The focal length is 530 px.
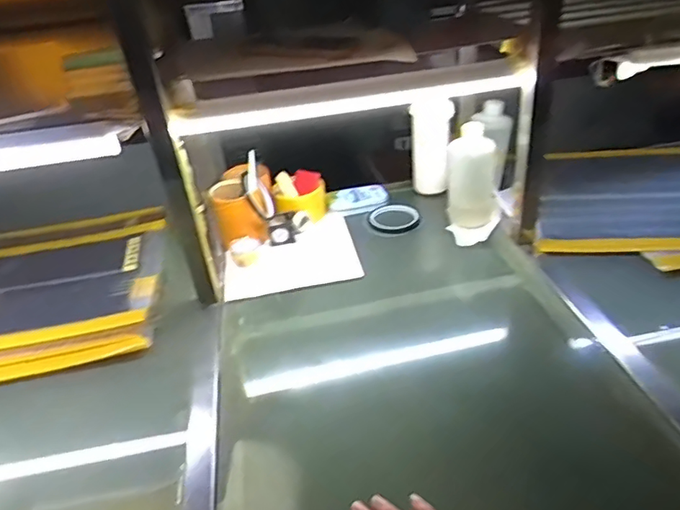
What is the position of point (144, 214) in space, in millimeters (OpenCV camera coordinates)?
(-386, -80, 1042)

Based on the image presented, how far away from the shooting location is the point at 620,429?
610mm

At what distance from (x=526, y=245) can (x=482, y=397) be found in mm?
267

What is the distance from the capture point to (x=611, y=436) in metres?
0.625

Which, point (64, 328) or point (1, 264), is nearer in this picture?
point (64, 328)

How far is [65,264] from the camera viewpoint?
3.111 feet

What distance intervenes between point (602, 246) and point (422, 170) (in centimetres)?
35.7

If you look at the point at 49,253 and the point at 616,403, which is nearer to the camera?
the point at 616,403

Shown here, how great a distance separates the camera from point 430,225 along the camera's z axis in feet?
3.053

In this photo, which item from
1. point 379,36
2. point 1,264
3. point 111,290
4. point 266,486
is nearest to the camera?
point 266,486

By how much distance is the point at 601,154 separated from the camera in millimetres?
1142

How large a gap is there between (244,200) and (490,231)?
417mm

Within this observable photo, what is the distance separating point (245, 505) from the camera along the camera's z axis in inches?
20.58

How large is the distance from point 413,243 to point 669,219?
1.437ft

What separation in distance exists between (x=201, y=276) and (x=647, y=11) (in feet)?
2.406

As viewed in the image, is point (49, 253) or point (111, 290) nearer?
point (111, 290)

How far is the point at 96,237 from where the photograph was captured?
3.275 ft

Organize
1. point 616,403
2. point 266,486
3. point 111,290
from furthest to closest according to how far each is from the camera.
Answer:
point 111,290, point 616,403, point 266,486

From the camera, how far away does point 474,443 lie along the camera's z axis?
740 millimetres

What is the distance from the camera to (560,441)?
672mm

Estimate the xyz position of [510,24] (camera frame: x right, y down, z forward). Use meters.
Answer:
(0.274, -0.370, 0.849)

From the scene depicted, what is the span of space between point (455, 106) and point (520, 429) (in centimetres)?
58.9

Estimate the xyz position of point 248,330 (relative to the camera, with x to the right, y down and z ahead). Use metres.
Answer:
(-0.131, 0.107, 0.754)
